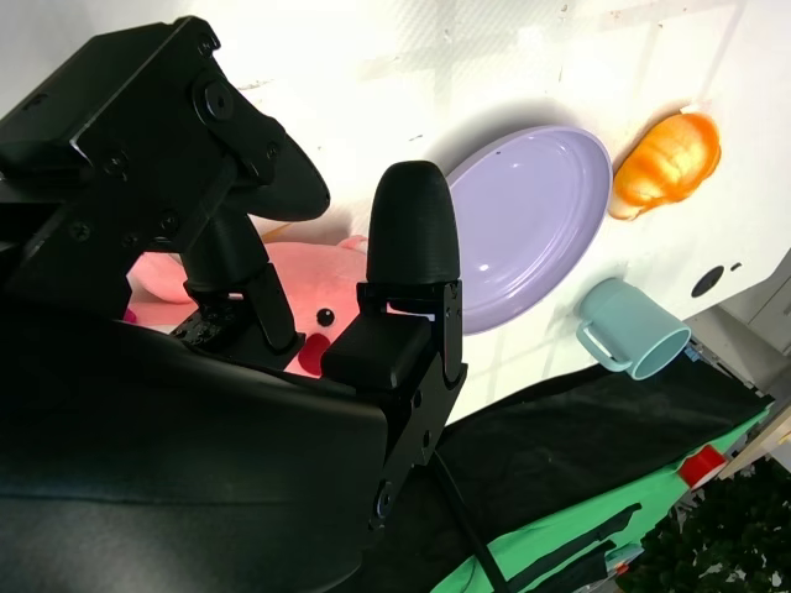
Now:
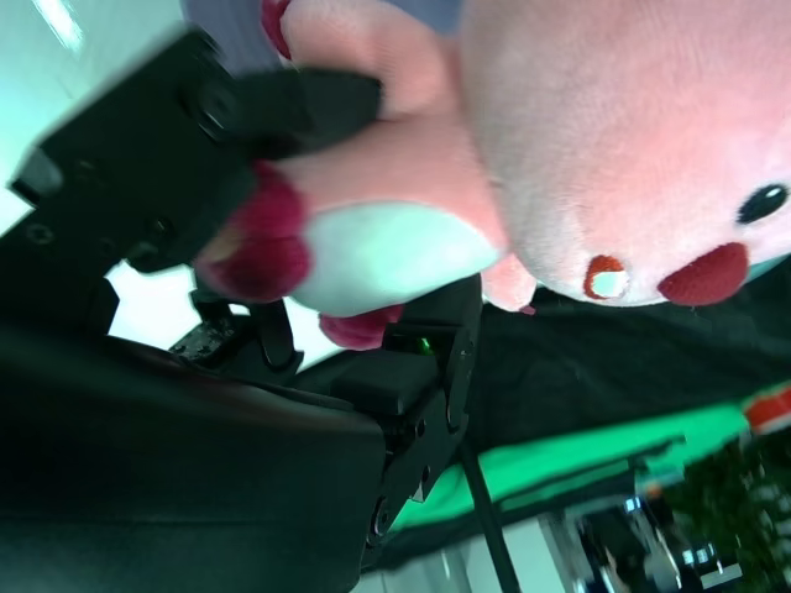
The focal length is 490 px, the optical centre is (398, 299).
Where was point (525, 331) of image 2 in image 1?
[501, 429]
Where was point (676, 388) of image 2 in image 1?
[626, 459]
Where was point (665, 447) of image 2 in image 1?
[627, 516]
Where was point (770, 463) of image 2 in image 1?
[707, 538]
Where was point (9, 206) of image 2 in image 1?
hidden
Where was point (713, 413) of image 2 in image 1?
[657, 476]
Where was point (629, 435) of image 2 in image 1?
[599, 506]
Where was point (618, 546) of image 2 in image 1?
out of view
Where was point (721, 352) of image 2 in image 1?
[651, 426]
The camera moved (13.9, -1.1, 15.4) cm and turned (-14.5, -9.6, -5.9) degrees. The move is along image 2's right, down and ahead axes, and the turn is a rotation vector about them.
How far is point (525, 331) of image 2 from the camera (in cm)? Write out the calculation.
In image 1: (501, 429)
Lens distortion: small
Corrected for the turn = (501, 429) rotated by (14.5, 9.6, 5.9) degrees = (577, 319)
Disparity in x = 577 - 525 = 52 px
Pixels from centre = 577 - 398 = 179 px
Depth = (focal length × move right - pixels from centre × move ahead) / disparity = (490 × 13.9 - 179 × 15.4) / 52 = (6811 - 2756.6) / 52 = 4054.4 / 52 = 78.0 cm
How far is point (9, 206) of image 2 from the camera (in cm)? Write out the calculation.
In image 1: hidden, so can't triangulate
Depth ≈ 22.9 cm
